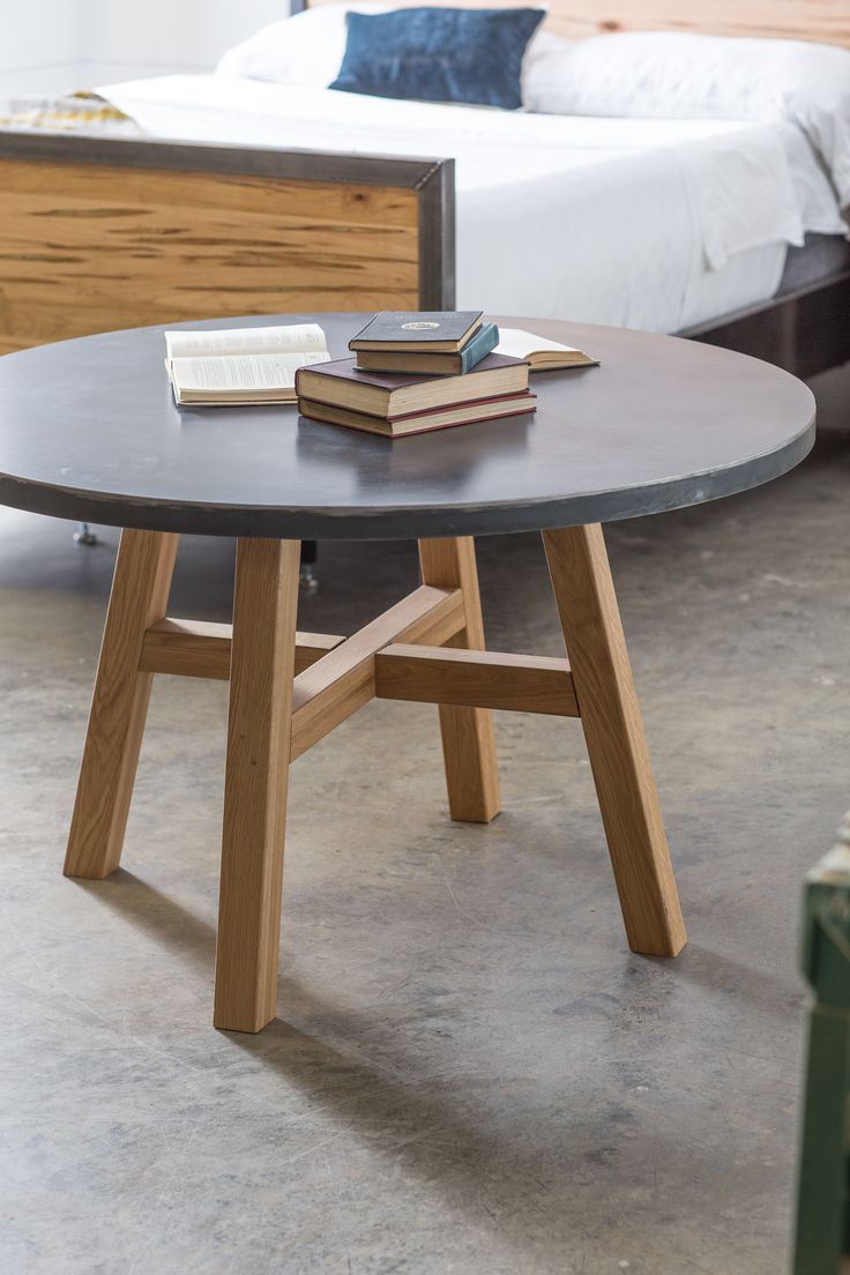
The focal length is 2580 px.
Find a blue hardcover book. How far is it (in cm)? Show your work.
Pixel: (433, 359)
Edge pixels: (358, 366), (497, 344)
Apparent size = sqrt((497 - 358)^2 + (366 - 344)^2) = 141 px
Real size ≈ 18.3 cm
Distance = focal length * real size / apparent size = 2580 * 18.3 / 141 = 334.9 cm
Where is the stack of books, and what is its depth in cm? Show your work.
Pixel: (418, 377)
Edge pixels: (296, 389), (528, 366)
Apparent size = sqrt((528 - 296)^2 + (389 - 366)^2) = 233 px
Real size ≈ 30.5 cm
Distance = focal length * real size / apparent size = 2580 * 30.5 / 233 = 337.7 cm
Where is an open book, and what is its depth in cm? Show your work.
Pixel: (241, 364)
Edge pixels: (169, 374), (327, 352)
Apparent size = sqrt((327 - 169)^2 + (374 - 352)^2) = 160 px
Real size ≈ 22.1 cm
Distance = focal length * real size / apparent size = 2580 * 22.1 / 160 = 356.4 cm
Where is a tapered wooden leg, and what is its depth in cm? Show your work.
Pixel: (256, 784)
Edge pixels: (245, 1029), (268, 543)
Apparent size = sqrt((268 - 245)^2 + (1029 - 543)^2) = 487 px
Real size ≈ 62.9 cm
Distance = focal length * real size / apparent size = 2580 * 62.9 / 487 = 333.2 cm
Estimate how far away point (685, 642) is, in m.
4.88
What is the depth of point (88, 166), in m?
4.95
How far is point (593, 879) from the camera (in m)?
3.84
